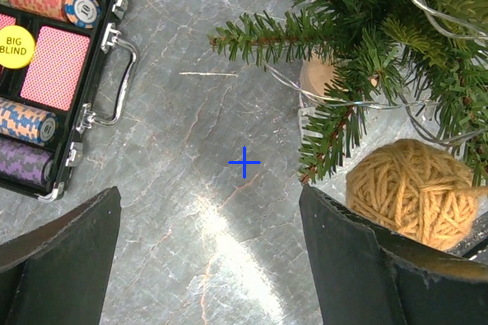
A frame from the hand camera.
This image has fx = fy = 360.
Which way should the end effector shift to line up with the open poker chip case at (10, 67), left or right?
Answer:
left
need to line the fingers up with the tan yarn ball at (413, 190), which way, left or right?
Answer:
right
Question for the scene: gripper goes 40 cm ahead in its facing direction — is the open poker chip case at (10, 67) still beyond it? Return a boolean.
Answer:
false
